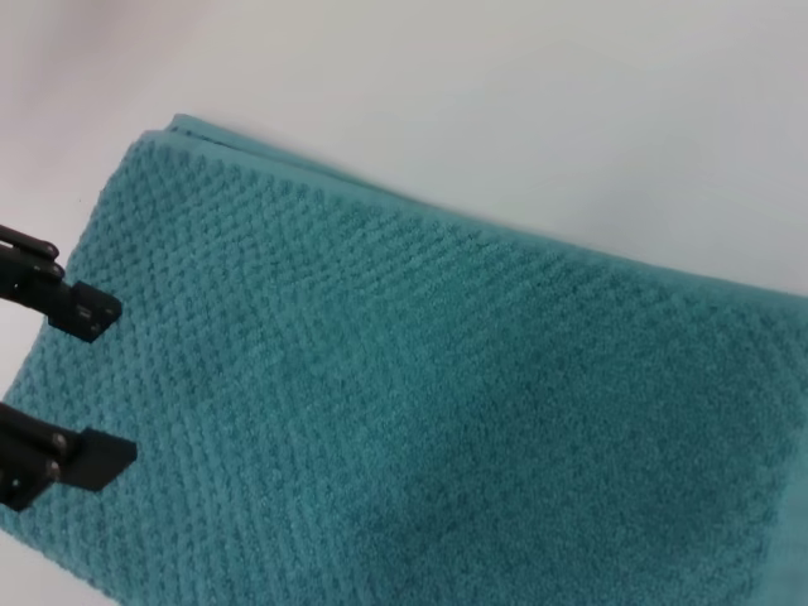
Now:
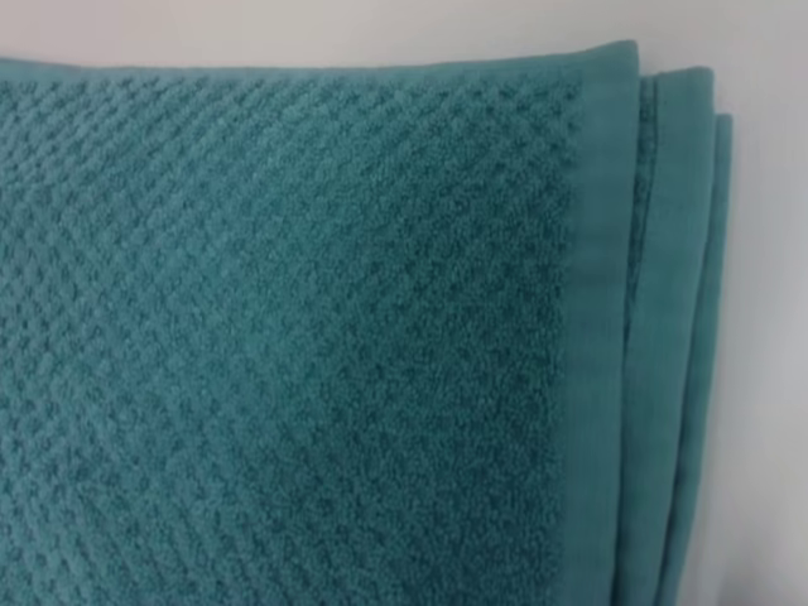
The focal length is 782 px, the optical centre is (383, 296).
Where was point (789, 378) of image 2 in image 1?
out of view
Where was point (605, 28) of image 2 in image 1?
out of view
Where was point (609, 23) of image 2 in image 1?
out of view
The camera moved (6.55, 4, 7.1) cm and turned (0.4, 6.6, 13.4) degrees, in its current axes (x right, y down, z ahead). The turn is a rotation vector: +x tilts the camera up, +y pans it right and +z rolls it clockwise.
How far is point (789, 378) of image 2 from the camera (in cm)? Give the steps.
Same point in image 1: out of view, so can't triangulate
Depth by eye ≈ 19.8 cm
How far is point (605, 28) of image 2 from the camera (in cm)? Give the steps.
Same point in image 1: out of view, so can't triangulate
Depth by eye ≈ 21.0 cm
